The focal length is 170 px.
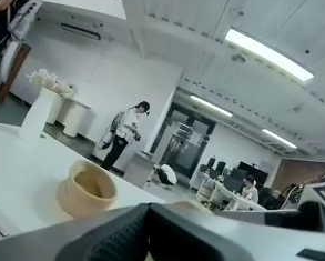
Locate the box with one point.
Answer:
(85, 189)

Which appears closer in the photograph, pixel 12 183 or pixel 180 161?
pixel 12 183

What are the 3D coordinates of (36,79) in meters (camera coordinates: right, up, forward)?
(-0.478, 0.193, 0.517)

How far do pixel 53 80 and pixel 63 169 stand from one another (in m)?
0.341

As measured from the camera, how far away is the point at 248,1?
4.999 ft

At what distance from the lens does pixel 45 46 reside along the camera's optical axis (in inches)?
137.87

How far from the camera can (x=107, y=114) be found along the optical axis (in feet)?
11.390

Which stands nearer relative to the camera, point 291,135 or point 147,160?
point 147,160

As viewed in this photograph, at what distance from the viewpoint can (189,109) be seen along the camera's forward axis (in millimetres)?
4728

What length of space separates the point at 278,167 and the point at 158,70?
4576mm

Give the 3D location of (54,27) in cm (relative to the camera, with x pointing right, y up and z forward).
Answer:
(-288.7, 283.4, 355.7)

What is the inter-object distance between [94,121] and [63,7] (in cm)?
253.2

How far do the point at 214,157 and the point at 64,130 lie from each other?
3798mm

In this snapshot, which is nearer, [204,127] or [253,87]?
[253,87]

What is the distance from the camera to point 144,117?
3.529 metres

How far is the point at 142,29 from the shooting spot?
2.677m

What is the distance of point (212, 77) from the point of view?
3.602m

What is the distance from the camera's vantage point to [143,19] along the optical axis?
2456 millimetres
